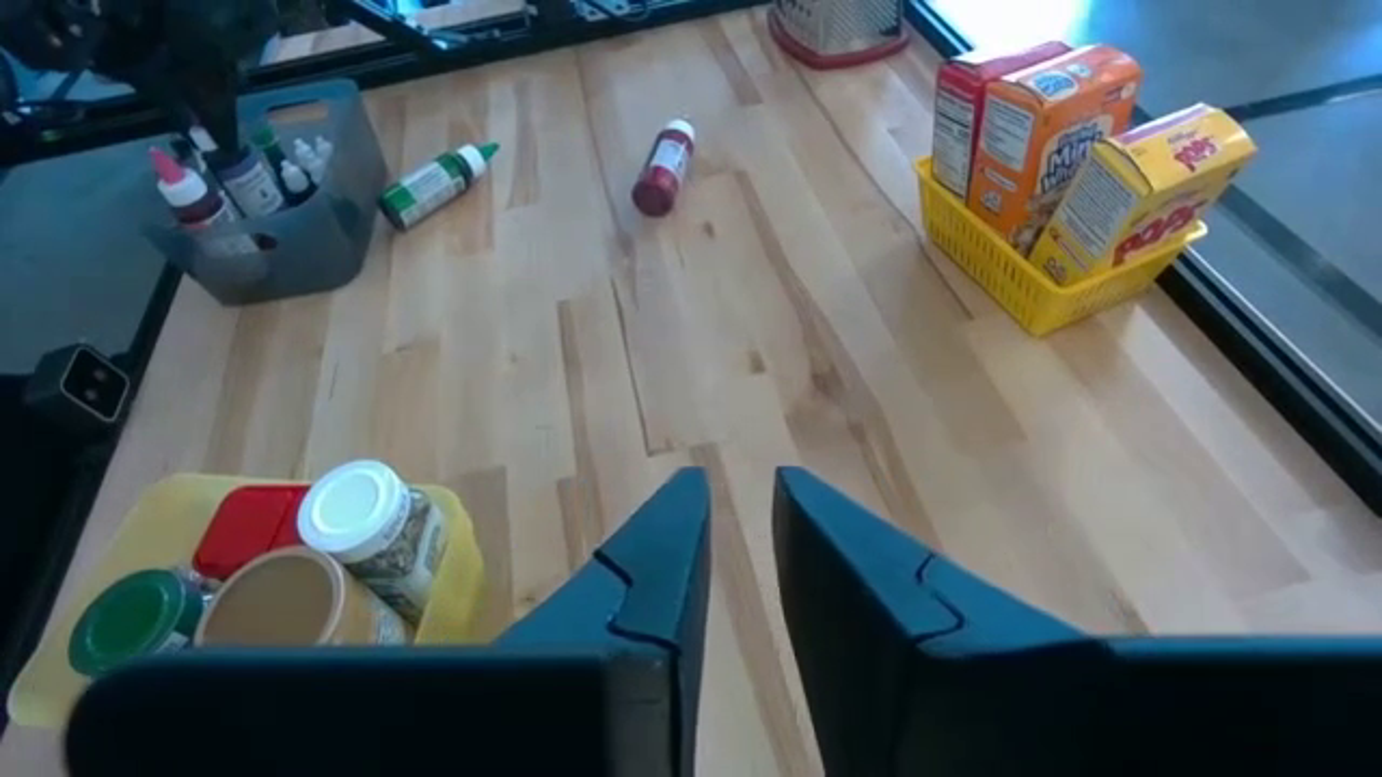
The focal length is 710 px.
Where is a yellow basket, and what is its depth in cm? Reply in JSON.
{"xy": [1048, 305], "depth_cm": 42.3}
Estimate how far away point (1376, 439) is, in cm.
36.6
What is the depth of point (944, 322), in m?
0.470
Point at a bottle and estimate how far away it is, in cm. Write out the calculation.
Pixel: (435, 184)
Endpoints: (386, 215), (495, 144)
Size in the image = sqrt((495 - 386)**2 + (215 - 144)**2) = 130 px
Actual size ~ 11.9 cm
Depth = focal length * actual size / size in the image = 710 * 11.9 / 130 = 65.0 cm
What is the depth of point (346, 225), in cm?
55.9
